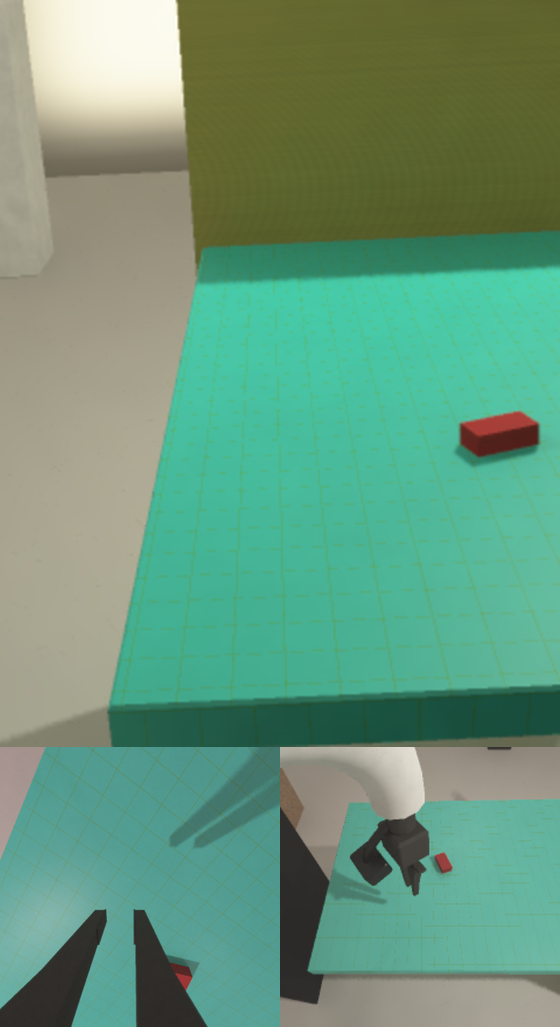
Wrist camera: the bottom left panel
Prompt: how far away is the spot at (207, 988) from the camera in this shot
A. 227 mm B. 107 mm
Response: A.

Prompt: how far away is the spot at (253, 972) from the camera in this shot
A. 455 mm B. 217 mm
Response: B.

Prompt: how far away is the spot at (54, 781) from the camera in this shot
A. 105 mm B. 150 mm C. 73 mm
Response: B.

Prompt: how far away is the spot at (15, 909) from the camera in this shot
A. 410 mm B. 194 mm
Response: B.

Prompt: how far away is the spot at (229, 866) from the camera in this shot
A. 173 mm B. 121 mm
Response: A.

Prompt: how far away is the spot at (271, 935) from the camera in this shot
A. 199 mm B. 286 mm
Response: A.

